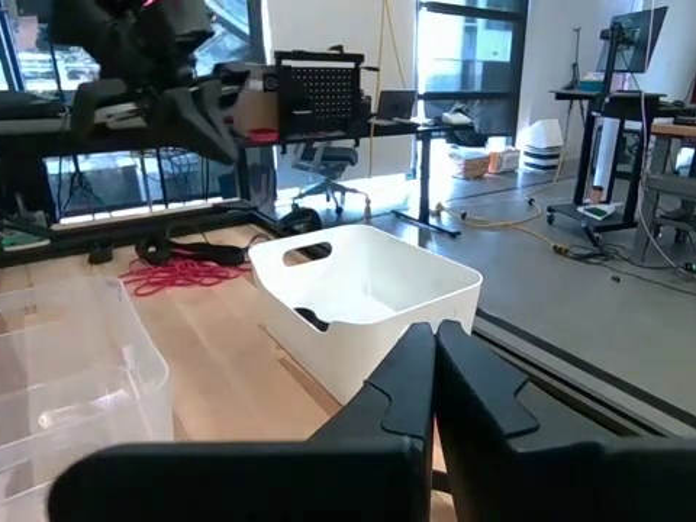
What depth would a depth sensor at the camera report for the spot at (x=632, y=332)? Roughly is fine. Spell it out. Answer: Two hundred eight centimetres.
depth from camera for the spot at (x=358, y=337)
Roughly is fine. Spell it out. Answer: Thirty-two centimetres.
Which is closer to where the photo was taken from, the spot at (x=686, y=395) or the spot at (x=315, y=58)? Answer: The spot at (x=686, y=395).
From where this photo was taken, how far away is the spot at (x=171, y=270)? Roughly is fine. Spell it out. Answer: Sixty-two centimetres.
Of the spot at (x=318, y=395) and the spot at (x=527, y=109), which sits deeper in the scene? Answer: The spot at (x=527, y=109).
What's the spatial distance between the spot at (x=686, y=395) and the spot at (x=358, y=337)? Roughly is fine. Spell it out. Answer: One hundred eighty-nine centimetres.
